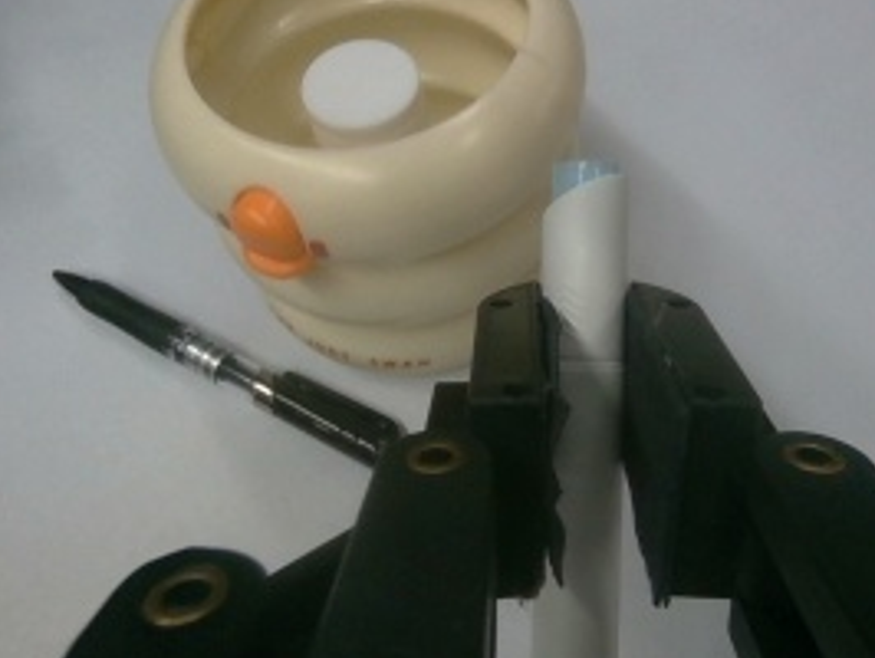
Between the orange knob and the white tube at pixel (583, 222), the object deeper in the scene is the orange knob.
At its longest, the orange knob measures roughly 0.02m.
